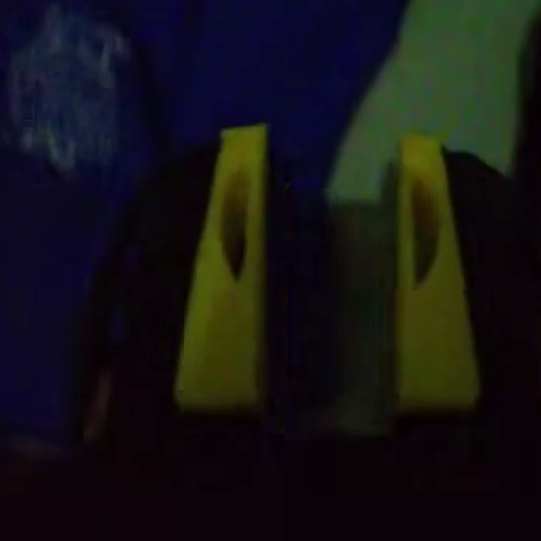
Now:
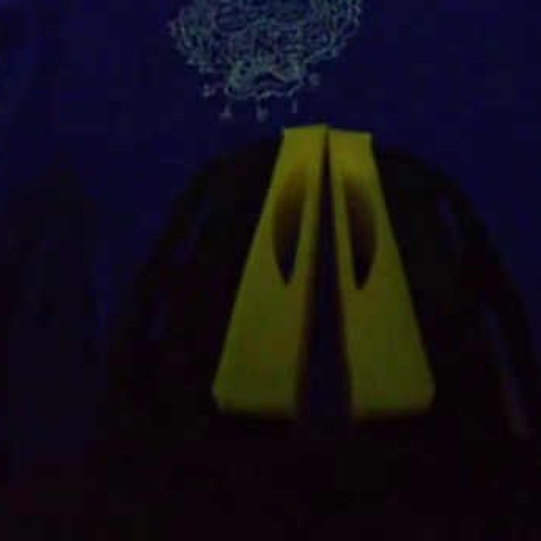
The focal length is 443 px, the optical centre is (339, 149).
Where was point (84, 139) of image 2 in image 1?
out of view
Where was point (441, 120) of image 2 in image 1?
[184, 38]
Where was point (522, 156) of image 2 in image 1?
[232, 86]
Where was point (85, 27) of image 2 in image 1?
out of view
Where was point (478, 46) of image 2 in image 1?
out of view
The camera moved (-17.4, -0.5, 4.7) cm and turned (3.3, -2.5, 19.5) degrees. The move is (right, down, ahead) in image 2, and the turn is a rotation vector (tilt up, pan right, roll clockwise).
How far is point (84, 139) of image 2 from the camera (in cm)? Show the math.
Same point in image 1: out of view, so can't triangulate
Depth by eye ≈ 26.7 cm
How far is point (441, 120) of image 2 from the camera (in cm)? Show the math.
Same point in image 1: (184, 38)
Lens distortion: too large to triangulate
Depth by eye ≈ 25.8 cm
